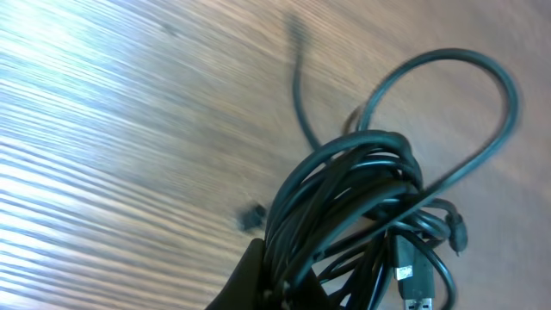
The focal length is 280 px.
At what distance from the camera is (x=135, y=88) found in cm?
18.1

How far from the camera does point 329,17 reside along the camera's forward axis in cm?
21.1

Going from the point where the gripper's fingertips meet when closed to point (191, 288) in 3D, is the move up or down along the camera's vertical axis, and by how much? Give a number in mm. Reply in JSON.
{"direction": "down", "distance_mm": 64}

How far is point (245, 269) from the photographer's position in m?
0.071

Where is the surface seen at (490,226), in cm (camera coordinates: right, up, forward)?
(21.6, -7.1, 27.8)

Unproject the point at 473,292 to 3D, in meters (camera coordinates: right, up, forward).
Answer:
(0.200, -0.139, 0.281)

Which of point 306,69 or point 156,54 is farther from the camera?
point 306,69

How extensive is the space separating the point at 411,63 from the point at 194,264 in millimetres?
236

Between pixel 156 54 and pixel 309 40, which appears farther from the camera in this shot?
pixel 309 40

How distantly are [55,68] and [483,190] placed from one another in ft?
1.191

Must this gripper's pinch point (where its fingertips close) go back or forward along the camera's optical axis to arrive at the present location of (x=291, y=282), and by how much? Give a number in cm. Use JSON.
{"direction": "back", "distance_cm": 3.1}

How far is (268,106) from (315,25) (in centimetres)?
7.1

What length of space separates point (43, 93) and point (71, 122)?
0.88 inches

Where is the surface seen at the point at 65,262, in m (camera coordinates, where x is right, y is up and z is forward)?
(-0.138, -0.069, 0.180)

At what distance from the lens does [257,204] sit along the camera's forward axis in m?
0.211

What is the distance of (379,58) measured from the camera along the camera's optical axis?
226 millimetres

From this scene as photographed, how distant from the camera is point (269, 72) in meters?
0.203

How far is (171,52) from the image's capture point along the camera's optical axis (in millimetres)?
185

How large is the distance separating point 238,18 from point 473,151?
24.3cm

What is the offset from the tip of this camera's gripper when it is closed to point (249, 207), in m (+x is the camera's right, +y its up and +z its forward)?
(-0.019, -0.005, 0.114)

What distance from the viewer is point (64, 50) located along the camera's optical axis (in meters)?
0.169

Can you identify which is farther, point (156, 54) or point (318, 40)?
point (318, 40)

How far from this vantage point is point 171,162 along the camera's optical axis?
0.192 meters

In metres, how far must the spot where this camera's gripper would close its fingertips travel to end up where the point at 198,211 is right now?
0.118

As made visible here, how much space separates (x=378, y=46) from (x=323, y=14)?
0.173 ft
